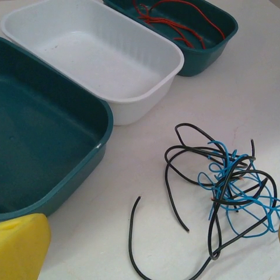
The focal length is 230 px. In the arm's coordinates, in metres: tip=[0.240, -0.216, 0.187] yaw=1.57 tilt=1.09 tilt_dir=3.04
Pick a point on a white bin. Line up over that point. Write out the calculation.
White bin: at (95, 52)
Where the gripper would land: (132, 272)
Offset right in the image: about -0.088 m
Offset up in the image: about 0.333 m
Image right, in the arm's axes = (cos(yaw), sin(yaw)) = (cos(1.57), sin(1.57)) = (0.001, 1.000)
Image up, in the arm's axes = (-sin(yaw), cos(yaw)) = (-1.000, 0.001)
Move = offset right * image right + offset up * image up = -0.088 * (0.001, 1.000) + 0.333 * (-1.000, 0.001) = (-0.333, -0.088) m
Goal = tip + move = (0.240, -0.216) + (-0.333, -0.088) = (-0.093, -0.304) m
Distance to move = sqrt((-0.333)^2 + (-0.088)^2) = 0.344 m
Lined up before the move (within 0.02 m)? 0.344 >= 0.02, so no
